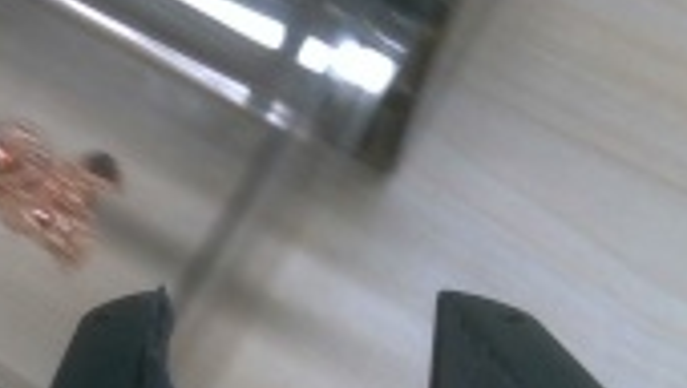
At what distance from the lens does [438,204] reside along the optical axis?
8.73 inches

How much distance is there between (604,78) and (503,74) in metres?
0.025

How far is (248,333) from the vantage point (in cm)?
20.7

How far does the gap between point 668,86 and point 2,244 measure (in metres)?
0.171

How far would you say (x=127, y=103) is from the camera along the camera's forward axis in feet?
0.731

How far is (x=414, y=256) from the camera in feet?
0.712

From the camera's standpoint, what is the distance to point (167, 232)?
21.3cm

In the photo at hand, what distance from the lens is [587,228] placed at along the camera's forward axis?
0.223 m

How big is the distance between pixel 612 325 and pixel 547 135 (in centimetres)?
4.9

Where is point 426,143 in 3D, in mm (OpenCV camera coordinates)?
(20, -12, 227)

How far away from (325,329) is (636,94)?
98mm

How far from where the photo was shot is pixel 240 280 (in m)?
0.211

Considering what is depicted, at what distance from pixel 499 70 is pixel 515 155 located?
2.3 cm

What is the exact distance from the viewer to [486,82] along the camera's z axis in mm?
233

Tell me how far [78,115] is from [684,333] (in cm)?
15.6

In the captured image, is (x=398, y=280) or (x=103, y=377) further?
(x=398, y=280)

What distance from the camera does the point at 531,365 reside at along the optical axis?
0.087 meters

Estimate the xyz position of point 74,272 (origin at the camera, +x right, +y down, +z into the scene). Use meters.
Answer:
(-0.066, 0.019, 0.208)

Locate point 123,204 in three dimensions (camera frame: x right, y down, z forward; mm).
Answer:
(-55, 2, 214)
